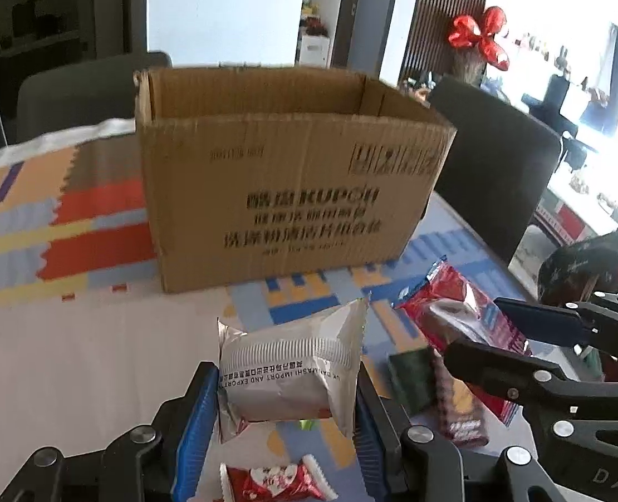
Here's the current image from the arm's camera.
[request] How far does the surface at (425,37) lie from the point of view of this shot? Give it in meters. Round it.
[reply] 2.10 m
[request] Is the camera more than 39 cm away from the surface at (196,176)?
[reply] no
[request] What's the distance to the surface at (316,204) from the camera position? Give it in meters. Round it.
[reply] 0.25 m
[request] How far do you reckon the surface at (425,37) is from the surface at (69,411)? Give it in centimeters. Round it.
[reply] 279 cm
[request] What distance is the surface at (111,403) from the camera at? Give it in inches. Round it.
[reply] 7 in
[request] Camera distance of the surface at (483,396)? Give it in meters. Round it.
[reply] 0.13 m
